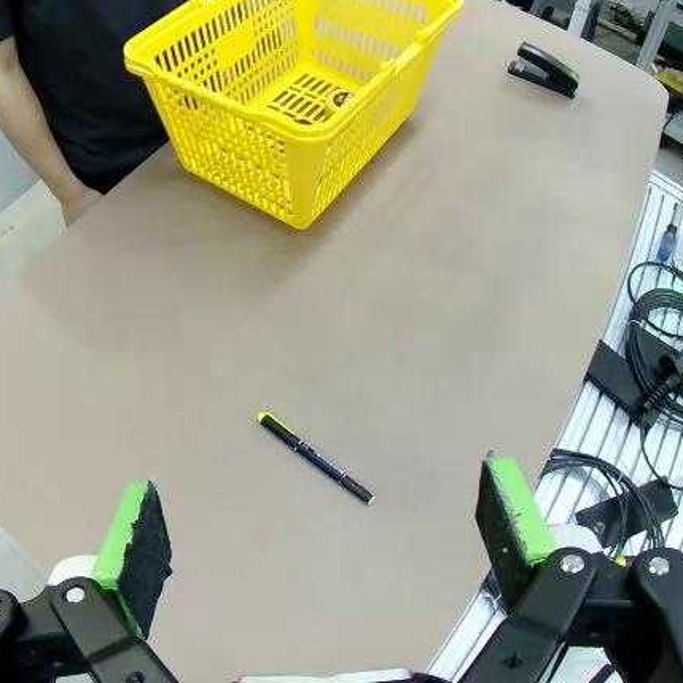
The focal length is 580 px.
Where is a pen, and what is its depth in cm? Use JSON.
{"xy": [316, 456], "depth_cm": 52.1}
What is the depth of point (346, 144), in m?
0.585
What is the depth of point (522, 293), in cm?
62.3
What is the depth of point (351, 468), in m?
0.521
